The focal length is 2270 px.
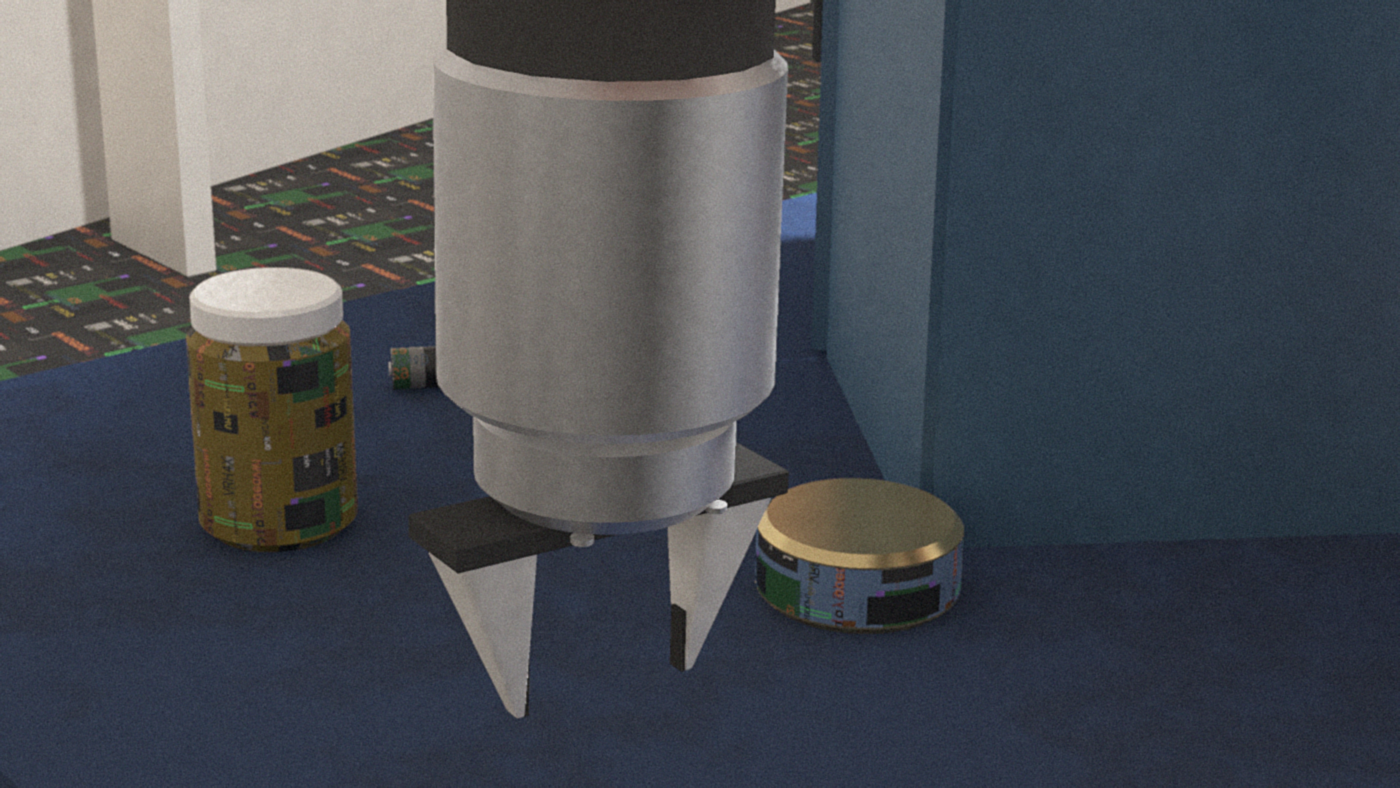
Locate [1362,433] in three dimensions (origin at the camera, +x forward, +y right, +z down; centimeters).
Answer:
(98.8, 28.9, 1.7)

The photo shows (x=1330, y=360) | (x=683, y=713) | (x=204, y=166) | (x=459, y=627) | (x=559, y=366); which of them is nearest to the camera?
(x=559, y=366)

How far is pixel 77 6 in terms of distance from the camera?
4.106 meters

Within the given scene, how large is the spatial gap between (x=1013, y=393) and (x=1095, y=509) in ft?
0.224

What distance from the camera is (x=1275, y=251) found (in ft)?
3.126

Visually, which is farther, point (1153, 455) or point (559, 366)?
point (1153, 455)

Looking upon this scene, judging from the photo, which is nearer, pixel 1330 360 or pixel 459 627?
pixel 459 627

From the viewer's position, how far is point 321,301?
946mm

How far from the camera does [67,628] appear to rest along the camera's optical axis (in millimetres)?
903

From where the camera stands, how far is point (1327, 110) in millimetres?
933

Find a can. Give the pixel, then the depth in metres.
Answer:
[859,556], 0.895 metres

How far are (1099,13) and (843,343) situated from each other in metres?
0.293

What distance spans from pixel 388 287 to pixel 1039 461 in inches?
118.78

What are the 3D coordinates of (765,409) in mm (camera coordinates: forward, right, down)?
(1138, 33, 8)

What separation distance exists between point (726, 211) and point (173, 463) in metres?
0.667

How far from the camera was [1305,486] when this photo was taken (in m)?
0.994

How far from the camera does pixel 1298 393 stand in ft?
3.208

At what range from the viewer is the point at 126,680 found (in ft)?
2.831
